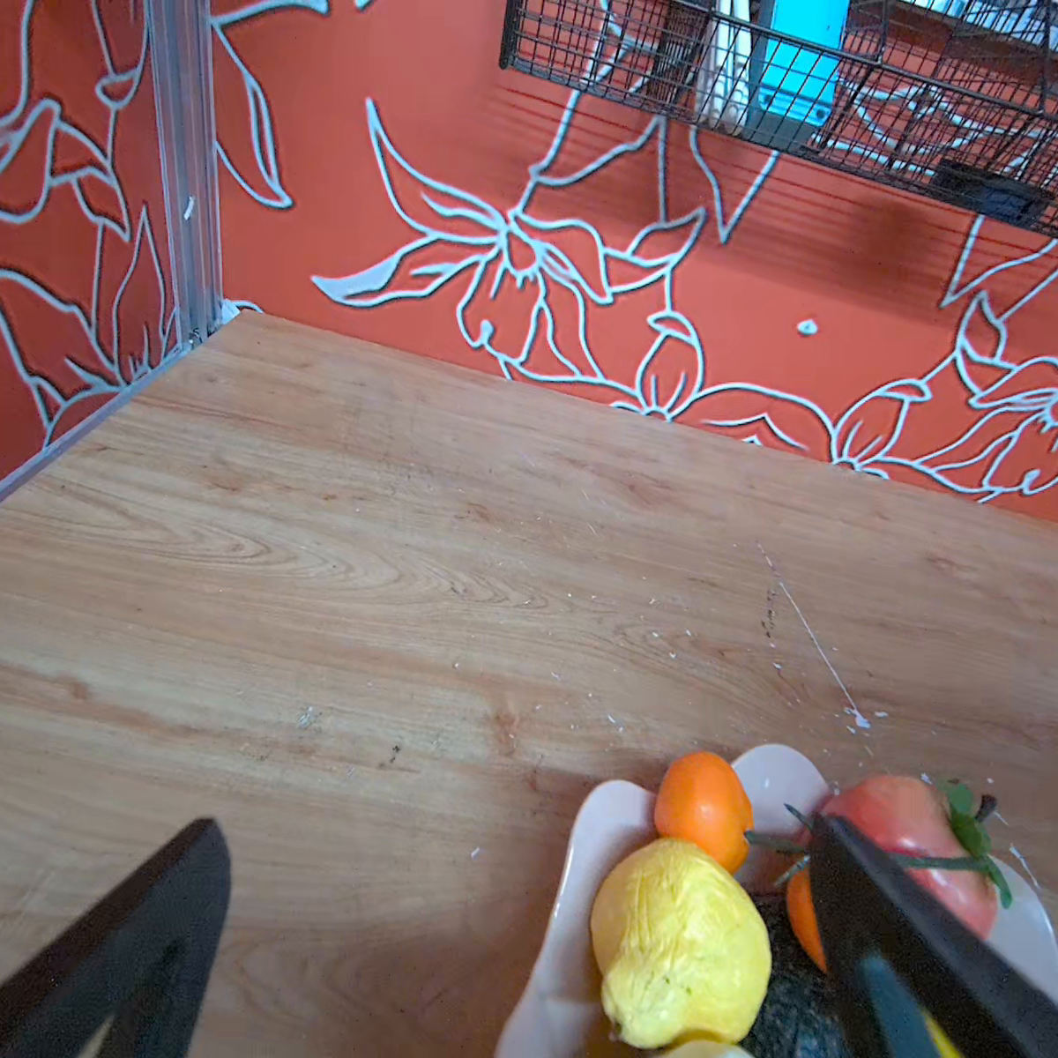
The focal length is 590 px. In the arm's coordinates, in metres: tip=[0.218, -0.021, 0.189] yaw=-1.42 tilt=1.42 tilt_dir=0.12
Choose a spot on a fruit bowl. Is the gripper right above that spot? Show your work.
Fruit bowl: at (568, 1023)
Going straight down, the gripper lands: below the picture
Error right in the picture: about 0.053 m
Error up in the picture: about 0.019 m
Picture right, in the arm's axes = (cos(yaw), sin(yaw)) = (cos(-1.42), sin(-1.42)) = (0.150, -0.989)
Picture up, in the arm's axes = (-sin(yaw), cos(yaw)) = (0.989, 0.150)
Move = error right * picture right + error up * picture up = 0.053 * (0.150, -0.989) + 0.019 * (0.989, 0.150) = (0.027, -0.050) m
Target = tip + move = (0.218, -0.021) + (0.027, -0.050) = (0.245, -0.071) m
Length of the move = sqrt(0.027^2 + (-0.050)^2) = 0.057 m
Lined up (within 0.02 m)? 0.057 >= 0.02, so no
